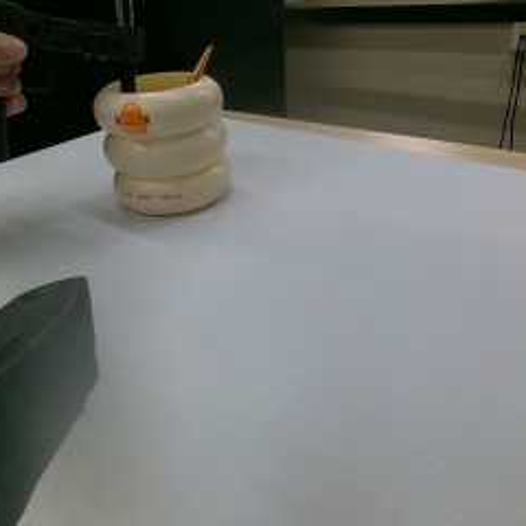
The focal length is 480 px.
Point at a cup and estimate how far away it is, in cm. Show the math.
Location: (161, 123)
Opposite edges: (106, 152), (227, 134)
Size in pixels = sqrt((227 - 106)**2 + (152 - 134)**2) = 122 px
True size ~ 9.7 cm
Depth = focal length * true size / size in pixels = 480 * 9.7 / 122 = 38.2 cm
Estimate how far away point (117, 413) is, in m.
0.222
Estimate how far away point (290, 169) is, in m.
0.464
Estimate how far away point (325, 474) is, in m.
0.186
